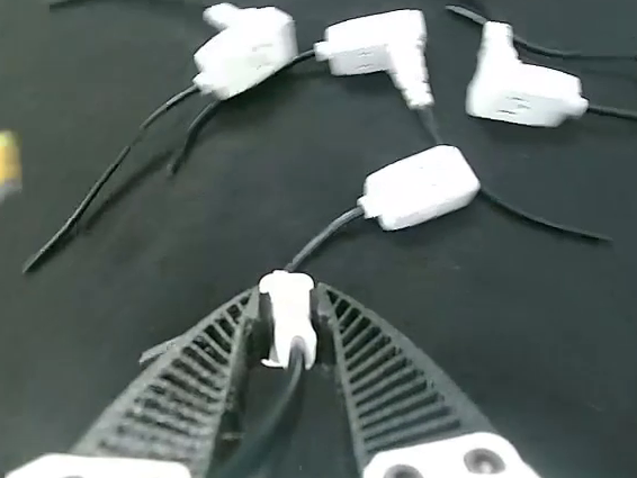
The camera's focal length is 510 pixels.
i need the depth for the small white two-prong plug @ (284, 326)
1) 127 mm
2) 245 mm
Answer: 1
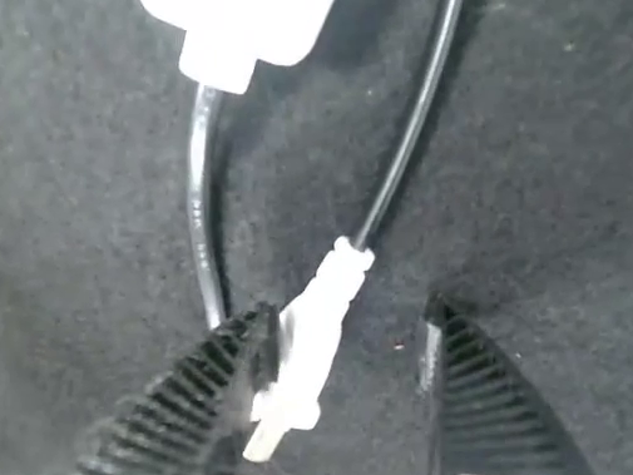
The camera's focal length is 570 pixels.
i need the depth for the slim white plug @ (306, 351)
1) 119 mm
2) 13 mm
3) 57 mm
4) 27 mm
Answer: 1
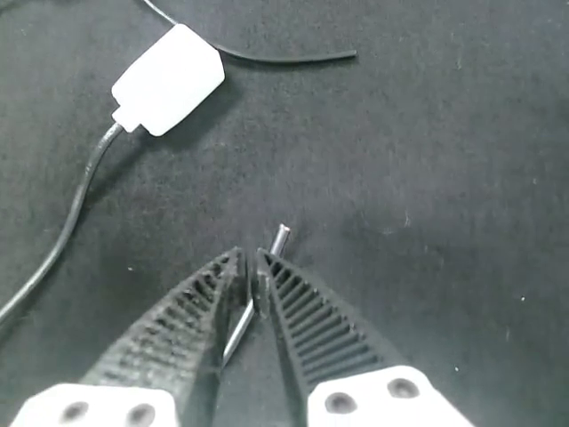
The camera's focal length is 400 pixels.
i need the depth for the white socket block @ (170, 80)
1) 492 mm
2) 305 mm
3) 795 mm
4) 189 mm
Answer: 4
